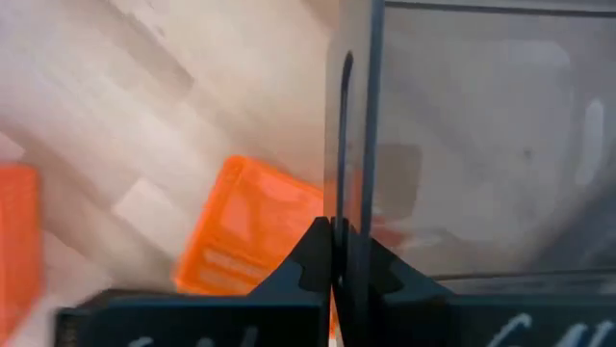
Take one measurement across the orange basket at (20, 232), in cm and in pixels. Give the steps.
Physical size: about 12.8 cm
Opposite edges: (21, 166), (21, 321)
Size in pixels = 321 - 166 = 155 px
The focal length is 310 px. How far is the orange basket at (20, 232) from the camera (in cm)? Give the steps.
Distance from the camera = focal length * physical size / size in pixels = 310 * 12.8 / 155 = 25.6 cm
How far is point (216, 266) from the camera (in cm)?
29.9
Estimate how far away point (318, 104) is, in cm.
28.4
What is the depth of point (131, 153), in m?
0.270
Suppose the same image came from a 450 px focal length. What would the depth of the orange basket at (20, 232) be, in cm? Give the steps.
Distance from the camera = focal length * physical size / size in pixels = 450 * 12.8 / 155 = 37.2 cm
